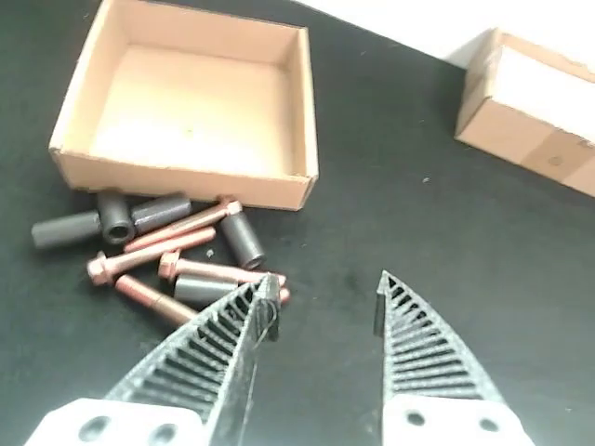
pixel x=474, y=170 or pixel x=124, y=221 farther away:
pixel x=474, y=170
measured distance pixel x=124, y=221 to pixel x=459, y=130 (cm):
28
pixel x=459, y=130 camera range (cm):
37
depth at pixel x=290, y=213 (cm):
30
